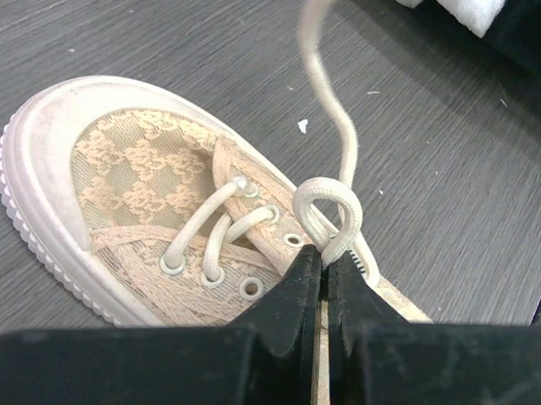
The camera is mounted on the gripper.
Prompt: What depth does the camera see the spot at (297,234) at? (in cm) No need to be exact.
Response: 18 cm

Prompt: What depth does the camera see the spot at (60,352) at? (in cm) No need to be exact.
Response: 4 cm

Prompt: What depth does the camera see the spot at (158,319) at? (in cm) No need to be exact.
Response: 16 cm

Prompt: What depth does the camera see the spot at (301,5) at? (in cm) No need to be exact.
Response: 32 cm

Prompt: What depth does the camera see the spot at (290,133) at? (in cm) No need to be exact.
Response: 27 cm

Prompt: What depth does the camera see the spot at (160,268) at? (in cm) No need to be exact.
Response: 17 cm

